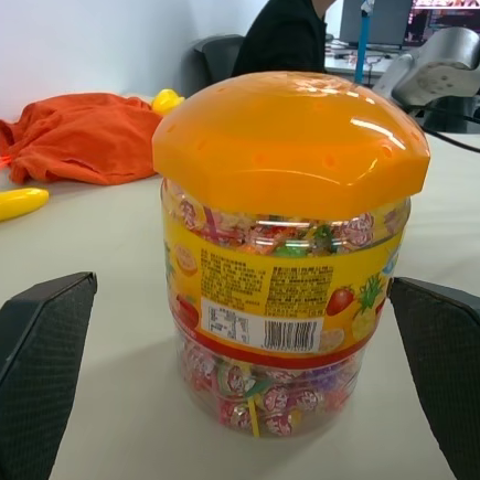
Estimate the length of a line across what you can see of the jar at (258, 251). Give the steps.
True size ≈ 19.3 cm
Edges: (208, 410), (315, 74)
Apparent size = √((315 − 208)² + (410 − 74)²) = 353 px
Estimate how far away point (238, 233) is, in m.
0.18
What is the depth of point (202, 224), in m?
0.19
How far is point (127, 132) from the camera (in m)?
0.67
